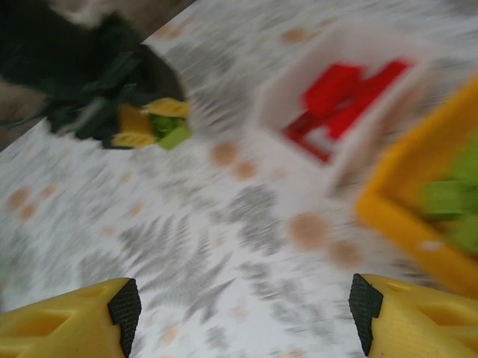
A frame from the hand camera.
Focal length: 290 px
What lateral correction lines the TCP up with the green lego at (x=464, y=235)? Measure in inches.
6.8in right
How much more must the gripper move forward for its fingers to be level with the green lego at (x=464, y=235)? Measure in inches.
4.5in
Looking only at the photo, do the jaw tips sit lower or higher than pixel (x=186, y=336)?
higher
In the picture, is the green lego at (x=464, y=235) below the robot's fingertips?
no
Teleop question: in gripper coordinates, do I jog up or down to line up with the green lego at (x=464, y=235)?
down
